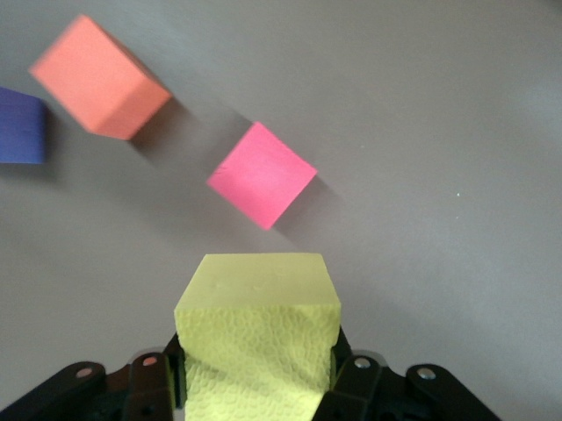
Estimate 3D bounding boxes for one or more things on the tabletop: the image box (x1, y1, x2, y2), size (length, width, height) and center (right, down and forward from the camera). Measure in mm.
1. orange block: [29, 15, 171, 139]; [71, 64, 60]; [-141, -105, 284] mm

